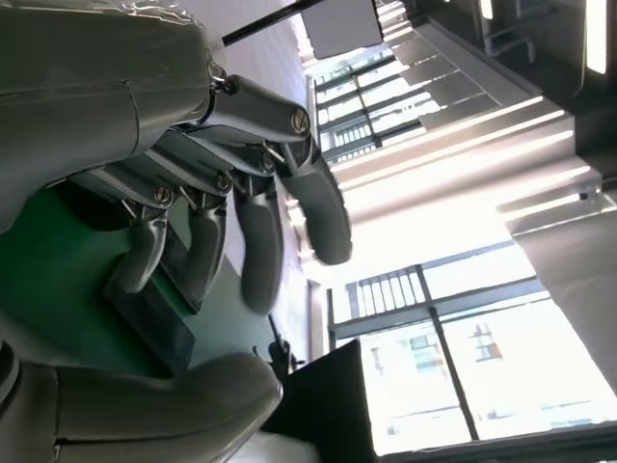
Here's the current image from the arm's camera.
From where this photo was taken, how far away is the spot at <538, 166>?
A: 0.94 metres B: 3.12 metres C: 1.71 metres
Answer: B: 3.12 metres
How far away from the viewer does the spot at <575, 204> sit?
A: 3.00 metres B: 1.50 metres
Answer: A: 3.00 metres
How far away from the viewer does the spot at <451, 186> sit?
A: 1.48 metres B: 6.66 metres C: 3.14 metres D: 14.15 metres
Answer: C: 3.14 metres
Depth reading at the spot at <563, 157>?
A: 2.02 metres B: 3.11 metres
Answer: B: 3.11 metres
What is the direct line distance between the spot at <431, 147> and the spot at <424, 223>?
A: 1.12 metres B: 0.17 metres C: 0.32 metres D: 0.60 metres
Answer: D: 0.60 metres
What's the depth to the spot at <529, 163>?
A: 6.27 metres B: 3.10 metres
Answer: B: 3.10 metres
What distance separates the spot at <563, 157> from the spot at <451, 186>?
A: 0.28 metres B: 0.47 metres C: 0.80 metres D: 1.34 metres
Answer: C: 0.80 metres
